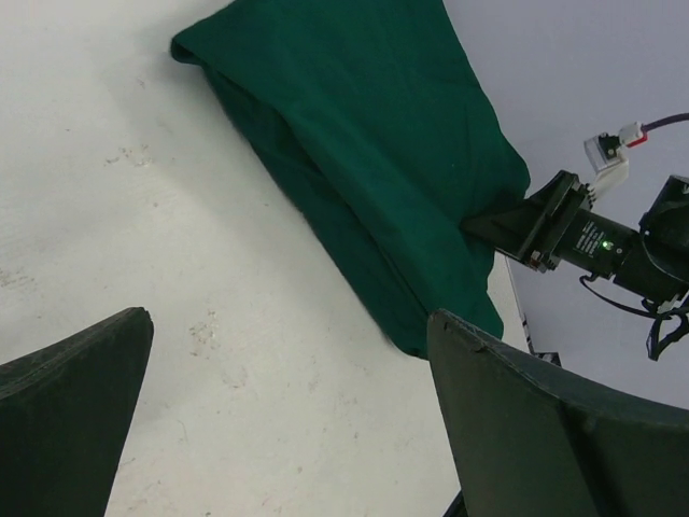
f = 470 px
| the surface at [454, 307] range from camera | 44.5 centimeters |
| depth reading for the surface at [394, 169] | 41.1 centimeters |
| sensor-to-surface at [310, 410] distance | 42.9 centimeters |
| Euclidean the surface at [142, 432]–the surface at [310, 410] | 16.1 centimeters |
| more distant of the surface at [25, 396] / the surface at [661, 473] | the surface at [25, 396] |
| depth to the surface at [115, 245] | 31.2 centimeters |
| the surface at [142, 432] z distance from camera | 31.3 centimeters |
| range the surface at [661, 473] to the surface at [115, 245] | 32.5 centimeters |
